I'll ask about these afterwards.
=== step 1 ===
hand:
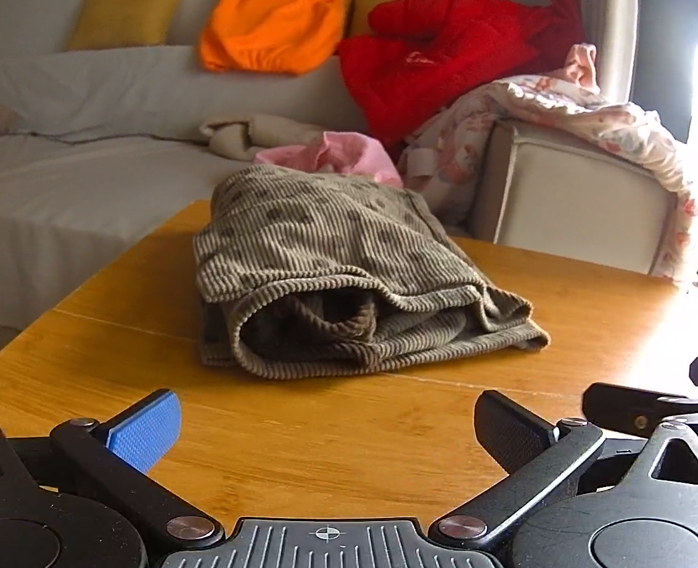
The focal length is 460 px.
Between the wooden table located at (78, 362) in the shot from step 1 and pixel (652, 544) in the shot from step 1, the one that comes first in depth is pixel (652, 544) in the shot from step 1.
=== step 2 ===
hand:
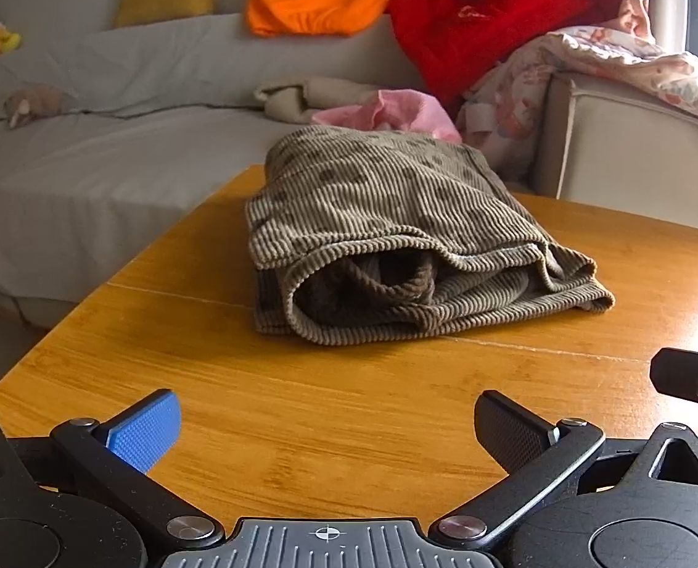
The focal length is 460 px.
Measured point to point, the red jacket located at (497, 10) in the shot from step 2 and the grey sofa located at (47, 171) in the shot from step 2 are 94.7 centimeters apart.
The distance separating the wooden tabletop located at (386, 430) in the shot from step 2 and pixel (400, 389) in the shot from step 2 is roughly 2.6 centimeters.
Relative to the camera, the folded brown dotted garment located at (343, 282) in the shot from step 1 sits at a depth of 24.2 centimeters.
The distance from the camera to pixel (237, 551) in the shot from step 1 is 5.6 centimeters.
